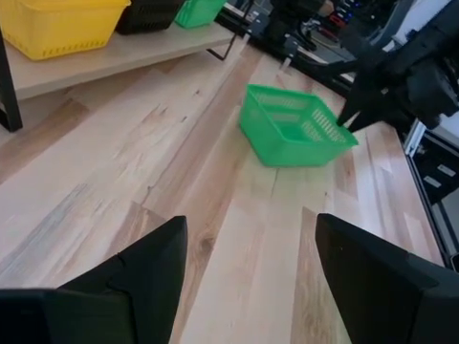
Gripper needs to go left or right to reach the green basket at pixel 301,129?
Right
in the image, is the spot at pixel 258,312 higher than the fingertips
No
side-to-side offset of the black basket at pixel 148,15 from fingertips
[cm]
10.2 cm left
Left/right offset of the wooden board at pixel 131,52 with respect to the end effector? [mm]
119 mm left
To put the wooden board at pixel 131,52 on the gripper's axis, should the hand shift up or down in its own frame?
Up
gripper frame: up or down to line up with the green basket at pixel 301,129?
Down
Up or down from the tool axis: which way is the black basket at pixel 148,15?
Up
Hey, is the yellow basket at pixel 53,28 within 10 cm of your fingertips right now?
No
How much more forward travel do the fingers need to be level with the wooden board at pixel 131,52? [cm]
29.3 cm
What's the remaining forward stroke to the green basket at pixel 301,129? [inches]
16.1 in
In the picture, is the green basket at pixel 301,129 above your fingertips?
Yes
